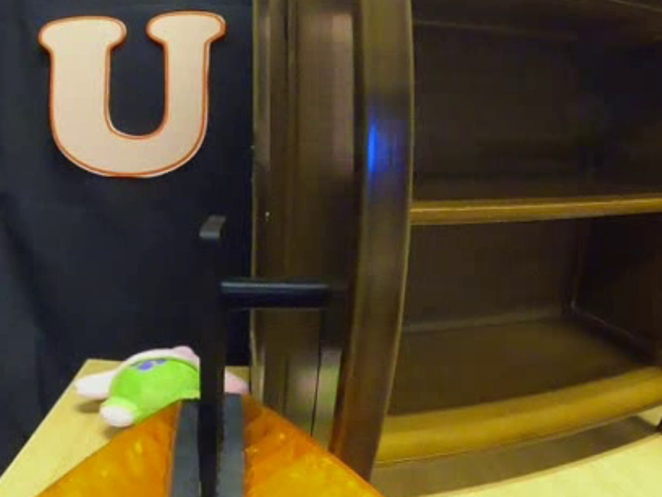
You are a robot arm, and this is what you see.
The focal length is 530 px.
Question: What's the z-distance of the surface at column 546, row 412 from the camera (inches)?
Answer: 22.5in

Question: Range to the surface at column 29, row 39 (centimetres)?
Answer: 73.1cm

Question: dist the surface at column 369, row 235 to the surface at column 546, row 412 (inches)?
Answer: 22.2in

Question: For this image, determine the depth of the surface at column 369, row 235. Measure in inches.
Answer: 5.1in

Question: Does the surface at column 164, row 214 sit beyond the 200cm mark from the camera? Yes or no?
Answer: no

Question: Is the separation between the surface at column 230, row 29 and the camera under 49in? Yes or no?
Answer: yes

